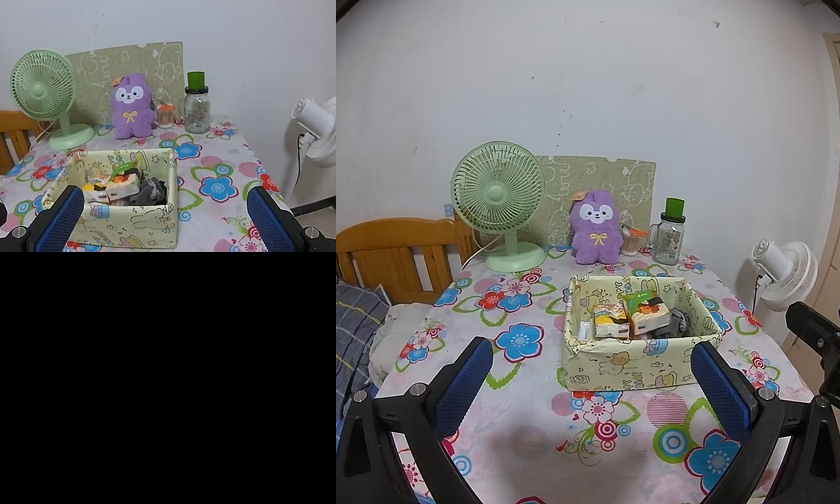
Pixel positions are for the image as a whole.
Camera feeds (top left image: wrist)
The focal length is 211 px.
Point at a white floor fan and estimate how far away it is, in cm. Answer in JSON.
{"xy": [327, 128], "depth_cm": 58.0}
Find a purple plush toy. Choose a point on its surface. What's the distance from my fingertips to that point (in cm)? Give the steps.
Where the fingertips would meet: pixel (166, 187), depth: about 12.9 cm
Purple plush toy: pixel (133, 109), depth: about 64.0 cm
Forward = object depth - fingertip depth = 64.0 - 12.9 = 51.1 cm
Right of the fingertips: about -9.9 cm
Down from the fingertips: about -9.8 cm
Distance = sqrt(forward^2 + right^2 + down^2) = sqrt(51.1^2 + (-9.9)^2 + (-9.8)^2) = 53.0 cm
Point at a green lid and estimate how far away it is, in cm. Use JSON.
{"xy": [196, 80], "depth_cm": 59.3}
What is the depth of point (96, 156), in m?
0.386
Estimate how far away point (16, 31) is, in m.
0.622
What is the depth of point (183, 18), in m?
0.639
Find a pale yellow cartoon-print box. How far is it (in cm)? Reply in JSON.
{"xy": [133, 228], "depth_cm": 26.0}
